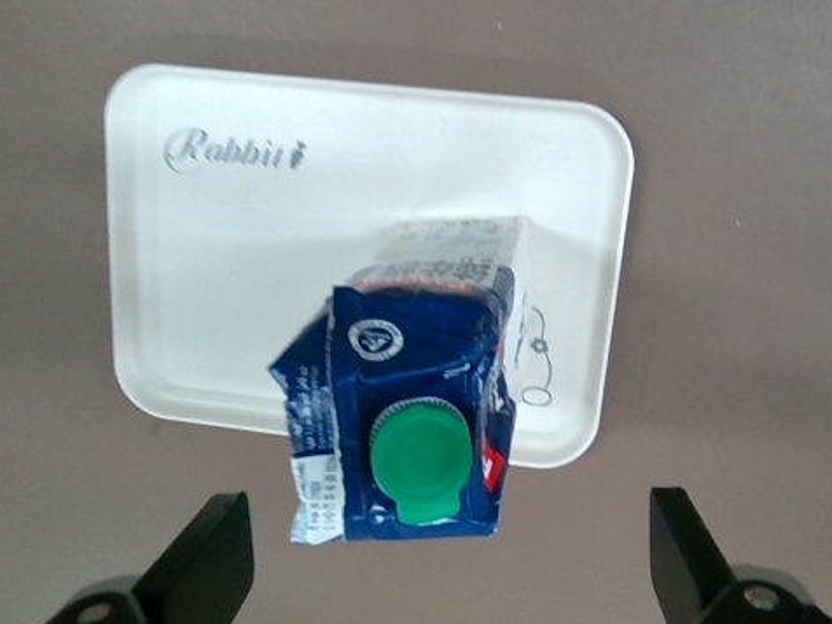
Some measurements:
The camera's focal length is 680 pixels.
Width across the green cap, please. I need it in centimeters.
3.0
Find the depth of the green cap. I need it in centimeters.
20.3
